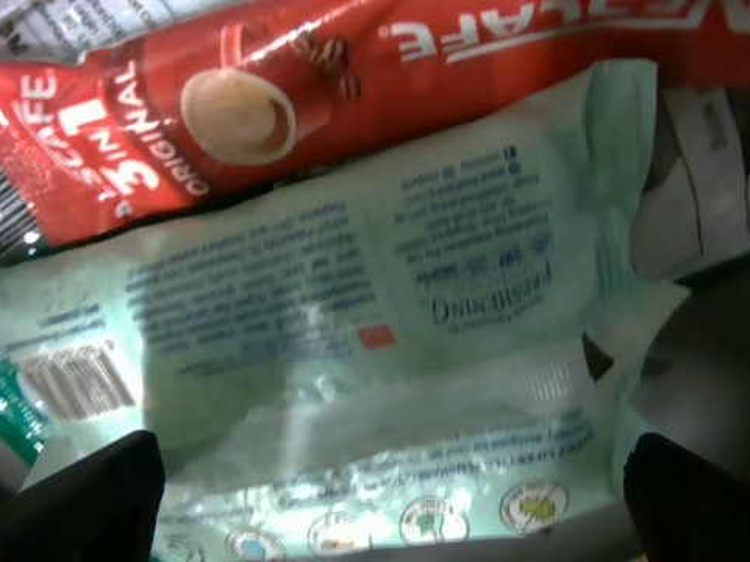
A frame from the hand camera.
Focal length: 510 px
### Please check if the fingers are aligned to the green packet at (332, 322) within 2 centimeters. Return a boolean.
False

